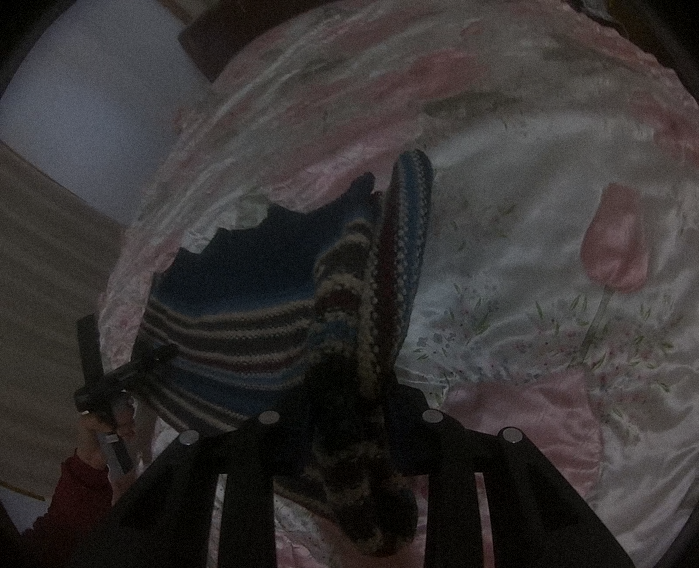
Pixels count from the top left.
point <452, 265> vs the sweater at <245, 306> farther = sweater at <245, 306>
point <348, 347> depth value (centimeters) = 9.7
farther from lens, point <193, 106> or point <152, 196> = point <193, 106>
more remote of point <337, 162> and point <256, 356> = point <337, 162>
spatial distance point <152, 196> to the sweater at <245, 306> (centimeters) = 82.0
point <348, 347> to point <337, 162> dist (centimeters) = 27.6
